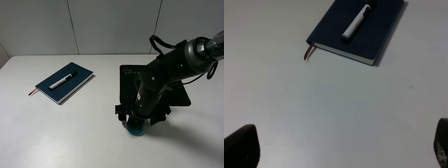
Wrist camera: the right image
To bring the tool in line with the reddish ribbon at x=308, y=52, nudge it left.
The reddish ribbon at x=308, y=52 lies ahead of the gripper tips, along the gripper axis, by 32.3cm.
